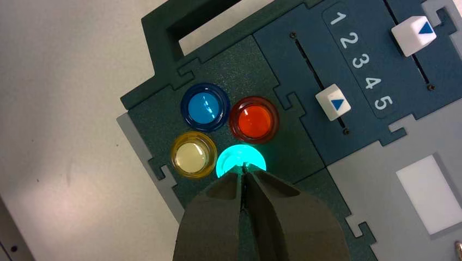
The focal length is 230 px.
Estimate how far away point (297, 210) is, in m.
0.078
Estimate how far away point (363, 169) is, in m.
0.151
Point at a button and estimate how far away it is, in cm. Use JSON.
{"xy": [414, 35], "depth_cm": 12.6}
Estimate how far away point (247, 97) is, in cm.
15.1
